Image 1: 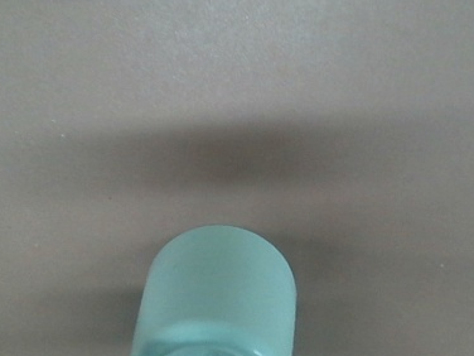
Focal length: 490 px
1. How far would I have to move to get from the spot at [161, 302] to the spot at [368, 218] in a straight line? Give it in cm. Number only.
10.7
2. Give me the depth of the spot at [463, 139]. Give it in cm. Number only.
22.3
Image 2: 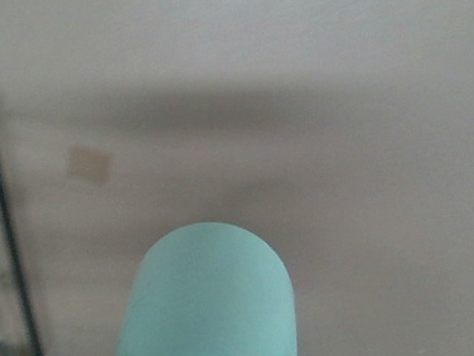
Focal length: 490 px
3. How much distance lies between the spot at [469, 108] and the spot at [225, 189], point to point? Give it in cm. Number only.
17.8
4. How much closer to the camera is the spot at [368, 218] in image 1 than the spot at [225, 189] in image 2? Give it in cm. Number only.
12.5
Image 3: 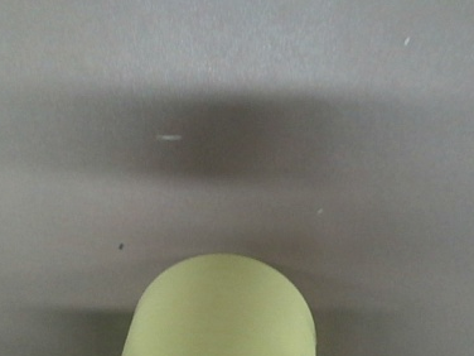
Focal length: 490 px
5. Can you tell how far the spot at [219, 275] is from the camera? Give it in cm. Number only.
17.0
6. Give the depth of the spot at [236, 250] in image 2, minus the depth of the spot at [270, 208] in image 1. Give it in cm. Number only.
-4.9
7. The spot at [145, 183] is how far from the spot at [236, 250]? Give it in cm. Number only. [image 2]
18.7
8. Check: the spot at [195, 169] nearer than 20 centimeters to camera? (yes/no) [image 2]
no
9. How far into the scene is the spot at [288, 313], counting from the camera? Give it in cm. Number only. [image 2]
17.1
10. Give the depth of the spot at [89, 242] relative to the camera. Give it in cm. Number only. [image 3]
19.4
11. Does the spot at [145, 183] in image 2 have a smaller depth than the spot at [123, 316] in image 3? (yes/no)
no
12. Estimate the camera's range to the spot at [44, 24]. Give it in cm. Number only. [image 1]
21.9
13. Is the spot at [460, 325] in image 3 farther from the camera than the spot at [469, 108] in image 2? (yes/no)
no
